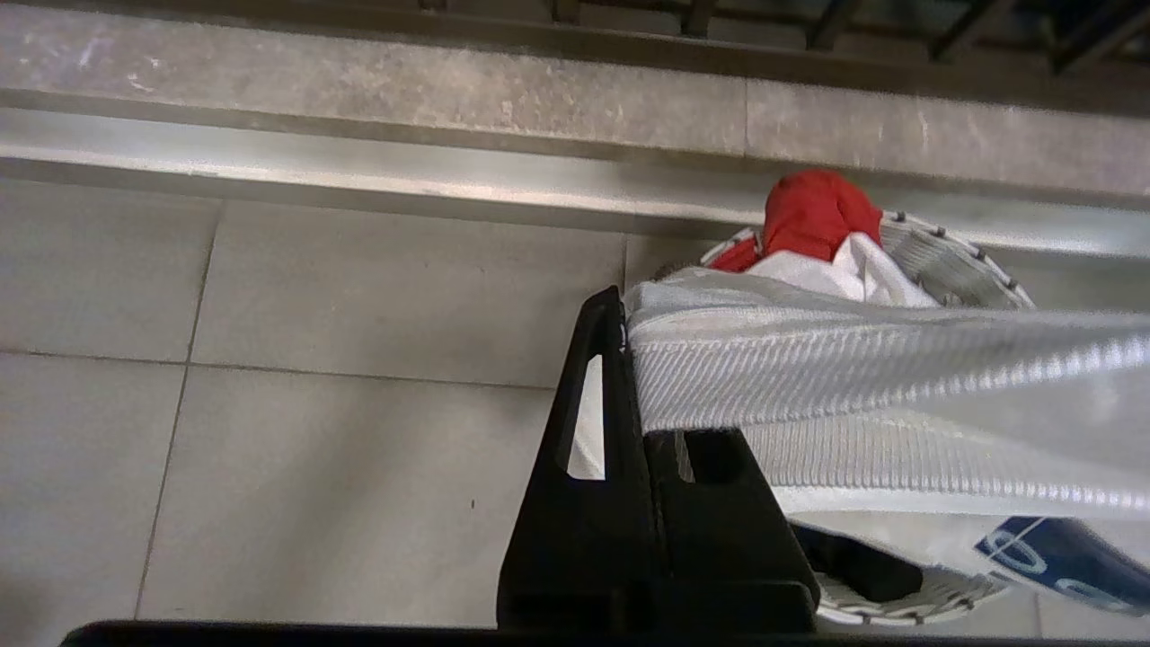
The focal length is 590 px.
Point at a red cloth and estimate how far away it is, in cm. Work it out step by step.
Position in the image: (820, 208)
Opposite edges: (822, 170), (822, 259)
Size in the image = 259 - 170 = 89 px
Physical size: about 8.1 cm
Distance = focal length * physical size / size in the image = 590 * 8.1 / 89 = 53.7 cm
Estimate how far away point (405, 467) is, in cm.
75.9
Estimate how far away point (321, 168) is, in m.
0.777
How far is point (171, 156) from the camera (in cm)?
76.8
